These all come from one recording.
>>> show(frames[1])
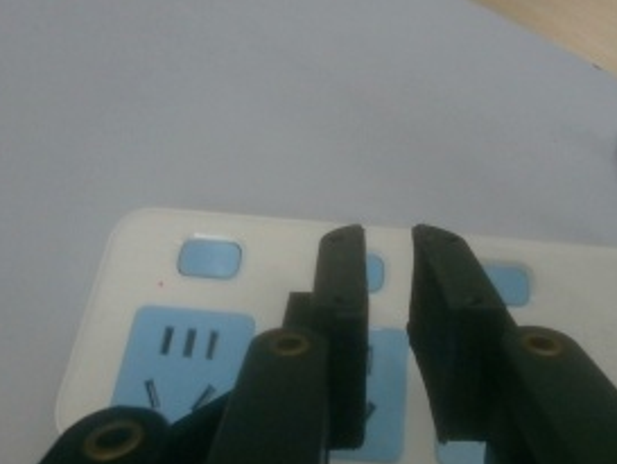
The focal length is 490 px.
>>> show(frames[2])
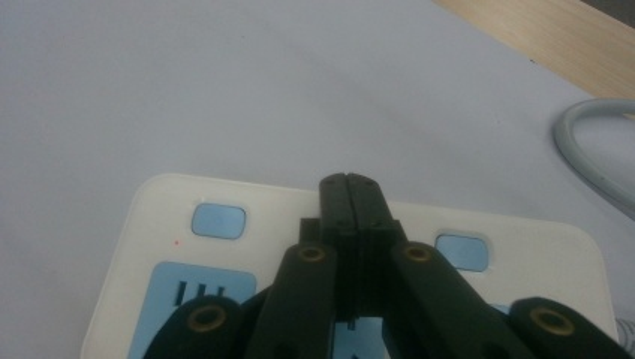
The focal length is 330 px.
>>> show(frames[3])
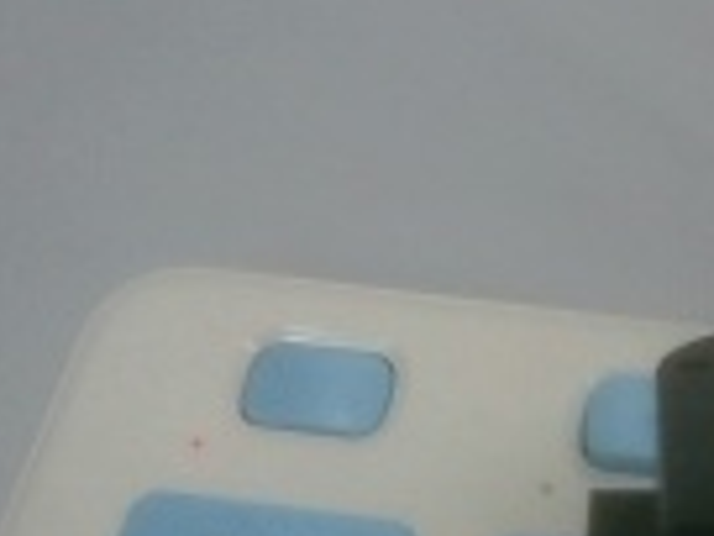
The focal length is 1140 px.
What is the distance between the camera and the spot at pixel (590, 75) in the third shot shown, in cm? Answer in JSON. {"result_cm": 20.1}
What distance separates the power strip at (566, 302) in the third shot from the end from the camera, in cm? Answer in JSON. {"result_cm": 13.5}
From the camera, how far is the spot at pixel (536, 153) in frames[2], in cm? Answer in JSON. {"result_cm": 16.0}
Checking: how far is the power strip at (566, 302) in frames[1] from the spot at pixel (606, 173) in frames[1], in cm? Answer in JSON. {"result_cm": 8.0}
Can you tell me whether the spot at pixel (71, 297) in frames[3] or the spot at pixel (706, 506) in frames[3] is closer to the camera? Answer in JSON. {"result": "spot at pixel (706, 506) in frames[3]"}
